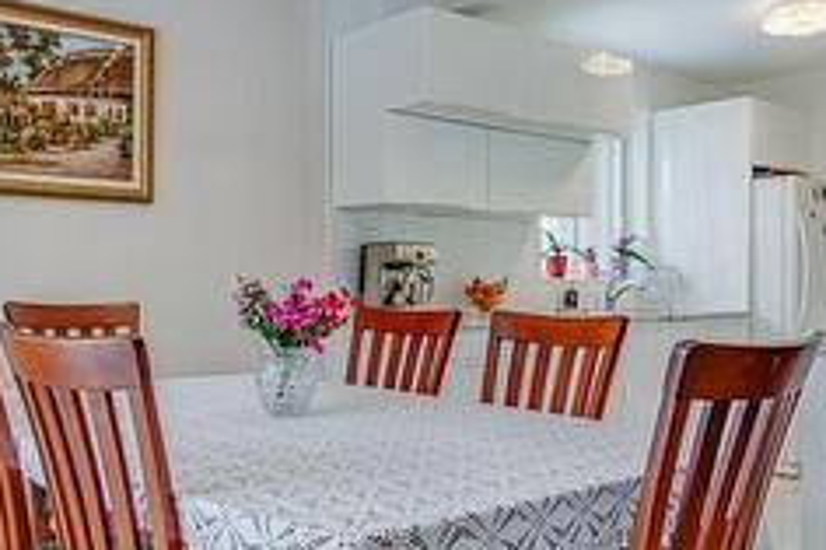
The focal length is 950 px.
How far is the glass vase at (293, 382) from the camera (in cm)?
211.5
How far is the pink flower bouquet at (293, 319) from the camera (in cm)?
211.5
